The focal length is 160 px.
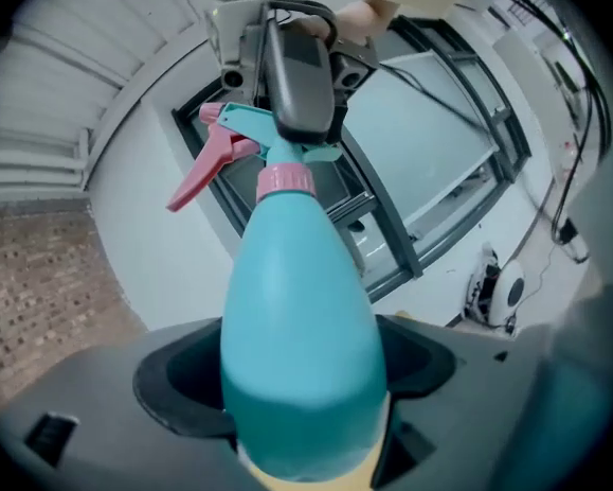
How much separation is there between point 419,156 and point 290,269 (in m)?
1.479

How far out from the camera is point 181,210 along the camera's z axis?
2.453ft

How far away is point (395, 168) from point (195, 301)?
1647mm

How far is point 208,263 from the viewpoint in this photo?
31.43 inches

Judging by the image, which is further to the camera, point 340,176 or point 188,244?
point 340,176

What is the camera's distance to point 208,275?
81.0 centimetres

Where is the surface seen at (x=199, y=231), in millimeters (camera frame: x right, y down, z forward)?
(-581, -72, 768)

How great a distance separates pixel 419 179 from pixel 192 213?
1577 mm

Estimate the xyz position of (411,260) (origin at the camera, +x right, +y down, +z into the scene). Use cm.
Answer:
(75.0, 11.0, 103.6)

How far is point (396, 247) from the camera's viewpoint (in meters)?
1.127

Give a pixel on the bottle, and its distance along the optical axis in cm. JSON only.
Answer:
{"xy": [296, 329], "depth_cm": 6.2}

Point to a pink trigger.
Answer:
(203, 173)

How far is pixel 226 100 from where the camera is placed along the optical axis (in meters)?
1.029

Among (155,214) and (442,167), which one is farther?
(442,167)

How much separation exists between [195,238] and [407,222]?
1.430 meters

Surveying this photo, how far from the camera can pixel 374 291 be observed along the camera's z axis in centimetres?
121.2

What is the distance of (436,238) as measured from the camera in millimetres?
1257

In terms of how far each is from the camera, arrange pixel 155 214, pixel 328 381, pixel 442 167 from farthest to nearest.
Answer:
pixel 442 167, pixel 155 214, pixel 328 381

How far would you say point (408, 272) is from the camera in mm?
1140
